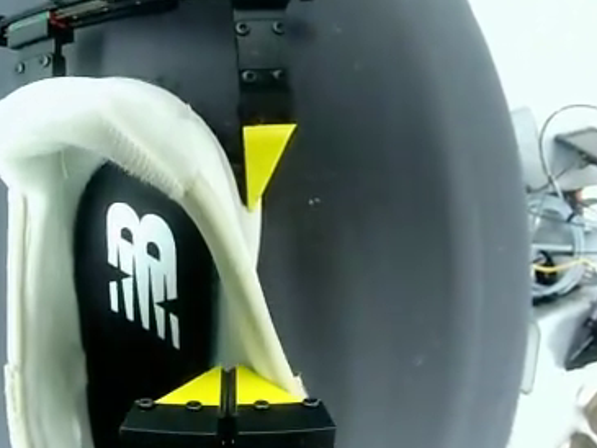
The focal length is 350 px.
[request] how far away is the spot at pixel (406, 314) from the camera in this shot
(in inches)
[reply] About 7.2 inches
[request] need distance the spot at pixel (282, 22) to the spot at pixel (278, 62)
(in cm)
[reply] About 1.8 centimetres
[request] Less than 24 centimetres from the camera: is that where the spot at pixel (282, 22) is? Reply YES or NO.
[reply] YES
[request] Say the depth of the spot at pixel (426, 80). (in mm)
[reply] About 188 millimetres
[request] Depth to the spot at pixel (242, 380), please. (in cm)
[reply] About 10.0 centimetres
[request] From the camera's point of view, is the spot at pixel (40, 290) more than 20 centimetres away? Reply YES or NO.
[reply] NO
